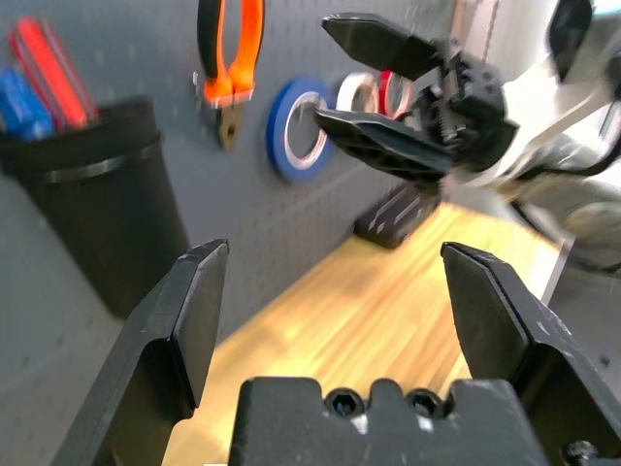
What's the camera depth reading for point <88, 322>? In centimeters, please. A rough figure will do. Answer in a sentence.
The distance between the lens and point <88, 322> is 32 cm.
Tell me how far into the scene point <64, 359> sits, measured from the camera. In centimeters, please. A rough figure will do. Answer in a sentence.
From where the picture was taken, point <64, 359> is about 31 cm away.
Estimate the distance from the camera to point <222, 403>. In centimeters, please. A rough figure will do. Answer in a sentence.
Point <222, 403> sits 40 cm from the camera.
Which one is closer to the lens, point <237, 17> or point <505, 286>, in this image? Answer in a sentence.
Comparing point <237, 17> and point <505, 286>, the smaller distance from the camera belongs to point <505, 286>.
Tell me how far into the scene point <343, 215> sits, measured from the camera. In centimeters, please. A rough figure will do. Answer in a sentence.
From the look of it, point <343, 215> is 60 cm from the camera.
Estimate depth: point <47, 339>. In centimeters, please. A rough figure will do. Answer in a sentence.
From where the picture was taken, point <47, 339> is about 29 cm away.
